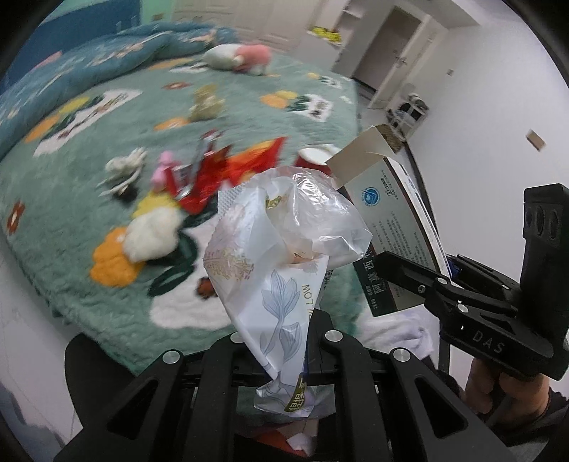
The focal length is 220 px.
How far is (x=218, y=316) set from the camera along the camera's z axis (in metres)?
0.226

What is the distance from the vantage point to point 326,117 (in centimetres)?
57.9

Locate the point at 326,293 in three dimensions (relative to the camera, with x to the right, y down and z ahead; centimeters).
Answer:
(5.4, 6.1, 26.8)

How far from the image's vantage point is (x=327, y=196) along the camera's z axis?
0.099 metres

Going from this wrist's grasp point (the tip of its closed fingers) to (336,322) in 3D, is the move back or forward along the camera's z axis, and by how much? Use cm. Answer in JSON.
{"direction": "forward", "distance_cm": 13.3}

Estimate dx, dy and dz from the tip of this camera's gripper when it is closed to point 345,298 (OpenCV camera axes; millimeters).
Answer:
(82, 38, 149)

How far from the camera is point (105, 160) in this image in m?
0.277

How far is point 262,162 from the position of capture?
0.301m

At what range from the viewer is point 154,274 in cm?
23.1

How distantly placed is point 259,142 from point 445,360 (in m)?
1.309

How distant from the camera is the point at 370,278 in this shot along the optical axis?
160 mm

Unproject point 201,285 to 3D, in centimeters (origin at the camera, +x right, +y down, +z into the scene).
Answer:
(-9.5, 4.8, 23.9)

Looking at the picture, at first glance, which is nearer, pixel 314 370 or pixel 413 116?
pixel 314 370

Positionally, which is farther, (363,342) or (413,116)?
(413,116)

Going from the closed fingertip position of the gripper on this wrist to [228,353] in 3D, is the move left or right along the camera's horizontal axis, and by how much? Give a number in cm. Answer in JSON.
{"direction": "left", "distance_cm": 1.9}

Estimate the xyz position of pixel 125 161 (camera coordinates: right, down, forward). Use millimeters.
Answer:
(-243, -127, 253)

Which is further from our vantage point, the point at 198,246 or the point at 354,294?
the point at 354,294

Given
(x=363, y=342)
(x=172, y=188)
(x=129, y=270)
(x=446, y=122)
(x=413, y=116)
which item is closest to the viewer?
(x=129, y=270)

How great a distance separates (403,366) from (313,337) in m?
0.036

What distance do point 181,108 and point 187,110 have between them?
22 millimetres

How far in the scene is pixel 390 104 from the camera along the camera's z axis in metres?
2.761

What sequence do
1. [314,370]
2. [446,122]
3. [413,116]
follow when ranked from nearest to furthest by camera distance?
[314,370] < [446,122] < [413,116]

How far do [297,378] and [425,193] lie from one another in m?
2.017

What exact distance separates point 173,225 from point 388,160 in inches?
8.96

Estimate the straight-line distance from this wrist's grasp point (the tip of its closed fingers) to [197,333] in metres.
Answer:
0.139

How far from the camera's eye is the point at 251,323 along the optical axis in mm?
73
